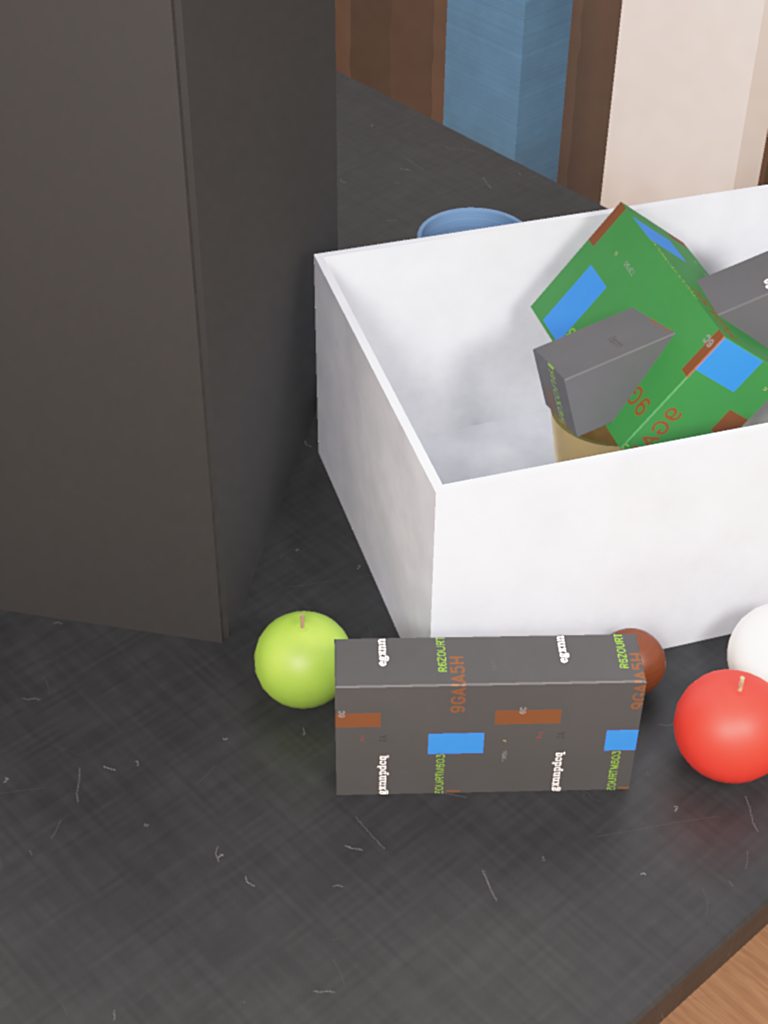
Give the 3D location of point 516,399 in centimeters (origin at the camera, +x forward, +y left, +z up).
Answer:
(121.3, -10.0, 8.5)

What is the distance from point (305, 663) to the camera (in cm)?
96.5

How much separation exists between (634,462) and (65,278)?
0.337 m

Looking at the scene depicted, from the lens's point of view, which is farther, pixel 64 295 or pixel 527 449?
pixel 527 449

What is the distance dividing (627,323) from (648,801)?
0.300 m

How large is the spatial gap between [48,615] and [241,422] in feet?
0.625

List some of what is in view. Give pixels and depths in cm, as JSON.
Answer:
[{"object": "box", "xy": [666, 290], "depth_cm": 102.1}]

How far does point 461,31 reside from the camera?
2.582 meters

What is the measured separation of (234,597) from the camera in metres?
1.046

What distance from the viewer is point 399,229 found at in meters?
1.437

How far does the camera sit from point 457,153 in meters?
1.545

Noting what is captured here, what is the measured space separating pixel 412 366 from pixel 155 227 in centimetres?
34.9

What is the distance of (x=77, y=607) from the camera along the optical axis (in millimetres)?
1049

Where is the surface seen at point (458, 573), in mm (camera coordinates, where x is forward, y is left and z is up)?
(942, -44, -36)

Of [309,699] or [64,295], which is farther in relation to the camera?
[309,699]

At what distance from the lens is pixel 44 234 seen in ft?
2.835

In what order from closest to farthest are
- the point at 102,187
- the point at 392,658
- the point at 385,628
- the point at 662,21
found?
the point at 102,187
the point at 392,658
the point at 385,628
the point at 662,21

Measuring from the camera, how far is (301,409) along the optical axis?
1177 millimetres
